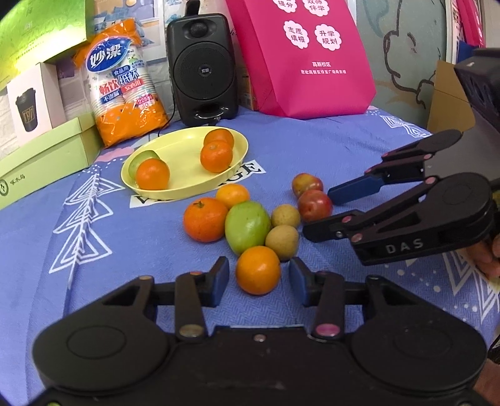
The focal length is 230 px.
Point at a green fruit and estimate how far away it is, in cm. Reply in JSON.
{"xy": [142, 157], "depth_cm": 26.6}
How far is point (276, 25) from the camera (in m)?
0.355
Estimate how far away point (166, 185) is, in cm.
26.1
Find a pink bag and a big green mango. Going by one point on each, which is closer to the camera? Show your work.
Pink bag: at (306, 56), depth ≈ 40.3 cm
Big green mango: at (246, 226), depth ≈ 17.2 cm
Compare the depths: 17.2 < 40.3
Answer: big green mango
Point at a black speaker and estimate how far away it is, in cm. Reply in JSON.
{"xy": [201, 65], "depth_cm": 36.7}
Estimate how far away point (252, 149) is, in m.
0.337
